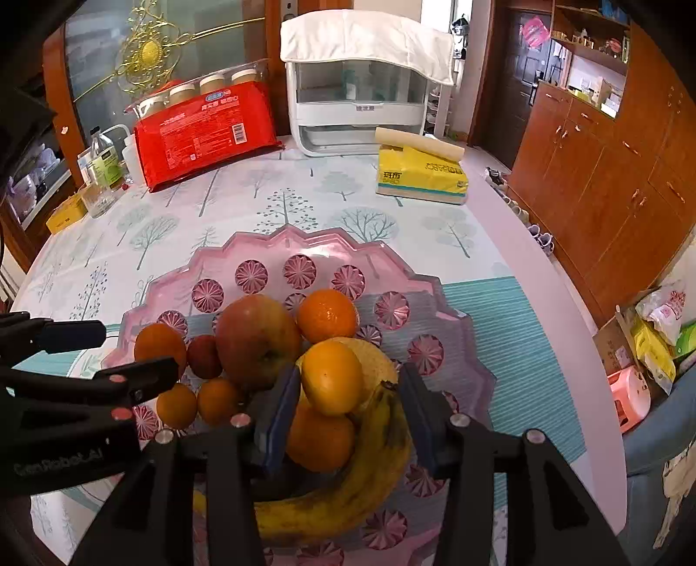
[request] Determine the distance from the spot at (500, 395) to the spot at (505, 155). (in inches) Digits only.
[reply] 118.0
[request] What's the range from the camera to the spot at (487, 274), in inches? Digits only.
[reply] 11.4
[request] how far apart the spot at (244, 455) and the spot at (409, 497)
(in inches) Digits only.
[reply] 4.5
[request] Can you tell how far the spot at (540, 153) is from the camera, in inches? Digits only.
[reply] 51.3
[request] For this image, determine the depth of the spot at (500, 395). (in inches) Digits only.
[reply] 8.0
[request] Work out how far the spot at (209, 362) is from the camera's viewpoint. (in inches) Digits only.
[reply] 6.9
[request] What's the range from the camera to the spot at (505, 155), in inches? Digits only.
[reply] 86.1
